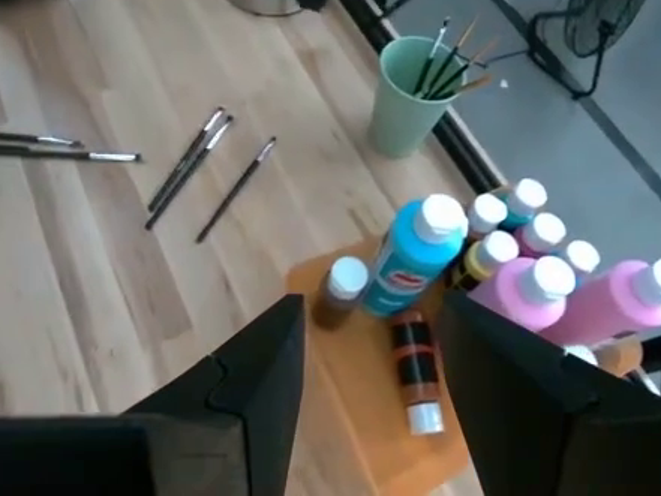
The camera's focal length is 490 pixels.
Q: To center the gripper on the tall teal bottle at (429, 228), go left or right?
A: Right.
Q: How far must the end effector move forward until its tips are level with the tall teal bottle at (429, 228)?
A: About 194 millimeters.
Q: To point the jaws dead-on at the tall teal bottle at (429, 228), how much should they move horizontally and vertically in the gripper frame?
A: Right: 50 millimeters; down: 55 millimeters.
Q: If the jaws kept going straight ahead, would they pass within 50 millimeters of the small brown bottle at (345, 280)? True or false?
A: False.
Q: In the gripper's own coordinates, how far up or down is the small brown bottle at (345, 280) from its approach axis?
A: Down: 103 millimeters.
